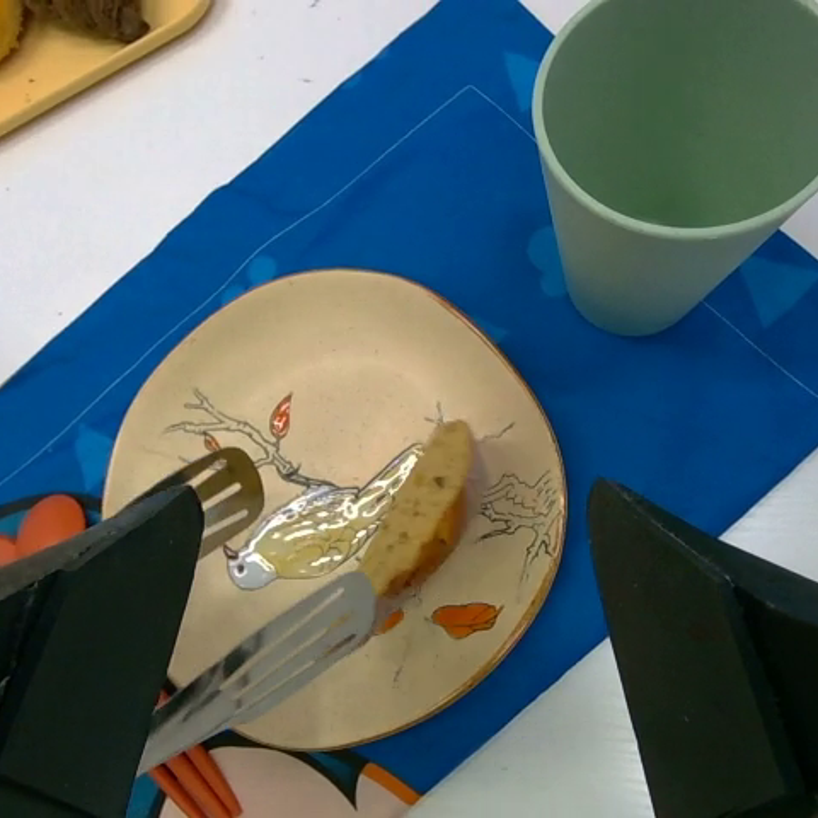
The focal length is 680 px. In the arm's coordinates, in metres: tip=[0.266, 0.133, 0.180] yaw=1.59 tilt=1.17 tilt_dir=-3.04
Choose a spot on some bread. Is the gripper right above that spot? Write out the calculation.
Bread: pixel (418, 535)
Where the gripper would land: (469, 552)
Error right in the picture: about -0.018 m
Error up in the picture: about 0.005 m
Picture right, in the arm's axes = (cos(yaw), sin(yaw)) = (cos(1.59), sin(1.59)) = (-0.019, 1.000)
Picture up, in the arm's axes = (-sin(yaw), cos(yaw)) = (-1.000, -0.019)
Move = error right * picture right + error up * picture up = -0.018 * (-0.019, 1.000) + 0.005 * (-1.000, -0.019) = (-0.005, -0.018) m
Goal = tip + move = (0.266, 0.133) + (-0.005, -0.018) = (0.261, 0.115) m
Distance to move = sqrt((-0.005)^2 + (-0.018)^2) = 0.019 m
Lined up (within 0.02 m)? 0.019 < 0.02, so yes
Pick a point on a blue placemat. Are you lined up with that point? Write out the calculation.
Blue placemat: pixel (409, 178)
Where the gripper would land: (469, 552)
Error right in the picture: about -0.024 m
Error up in the picture: about 0.183 m
Picture right, in the arm's axes = (cos(yaw), sin(yaw)) = (cos(1.59), sin(1.59)) = (-0.019, 1.000)
Picture up, in the arm's axes = (-sin(yaw), cos(yaw)) = (-1.000, -0.019)
Move = error right * picture right + error up * picture up = -0.024 * (-0.019, 1.000) + 0.183 * (-1.000, -0.019) = (-0.183, -0.027) m
Goal = tip + move = (0.266, 0.133) + (-0.183, -0.027) = (0.083, 0.106) m
Distance to move = sqrt((-0.183)^2 + (-0.027)^2) = 0.185 m
Lined up (within 0.02 m)? 0.185 >= 0.02, so no
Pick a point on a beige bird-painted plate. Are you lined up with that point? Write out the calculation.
Beige bird-painted plate: pixel (328, 370)
Where the gripper would land: (469, 552)
Error right in the picture: about -0.062 m
Error up in the picture: about 0.083 m
Picture right, in the arm's axes = (cos(yaw), sin(yaw)) = (cos(1.59), sin(1.59)) = (-0.019, 1.000)
Picture up, in the arm's axes = (-sin(yaw), cos(yaw)) = (-1.000, -0.019)
Move = error right * picture right + error up * picture up = -0.062 * (-0.019, 1.000) + 0.083 * (-1.000, -0.019) = (-0.082, -0.064) m
Goal = tip + move = (0.266, 0.133) + (-0.082, -0.064) = (0.184, 0.069) m
Distance to move = sqrt((-0.082)^2 + (-0.064)^2) = 0.104 m
Lined up (within 0.02 m)? 0.104 >= 0.02, so no
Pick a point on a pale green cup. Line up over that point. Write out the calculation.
Pale green cup: pixel (694, 118)
Where the gripper would land: (469, 552)
Error right in the picture: about 0.095 m
Error up in the picture: about 0.149 m
Picture right, in the arm's axes = (cos(yaw), sin(yaw)) = (cos(1.59), sin(1.59)) = (-0.019, 1.000)
Picture up, in the arm's axes = (-sin(yaw), cos(yaw)) = (-1.000, -0.019)
Move = error right * picture right + error up * picture up = 0.095 * (-0.019, 1.000) + 0.149 * (-1.000, -0.019) = (-0.151, 0.092) m
Goal = tip + move = (0.266, 0.133) + (-0.151, 0.092) = (0.115, 0.225) m
Distance to move = sqrt((-0.151)^2 + 0.092^2) = 0.177 m
Lined up to begin with (within 0.02 m)? 0.177 >= 0.02, so no
